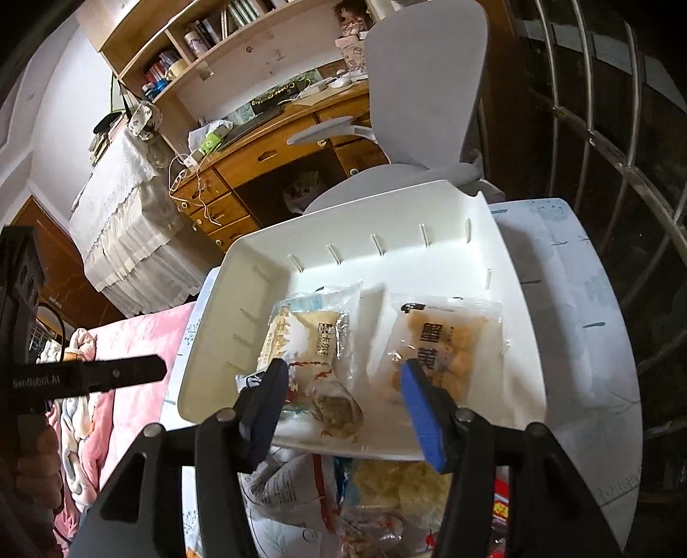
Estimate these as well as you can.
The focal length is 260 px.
Question: Based on this photo, what's the distance between the surface at (528, 386) and the white bin seen at (202, 344) in cm?
Answer: ~31 centimetres

Question: From the camera, how far is the orange snack packet seen at (447, 339) in cm?
Answer: ~20 centimetres

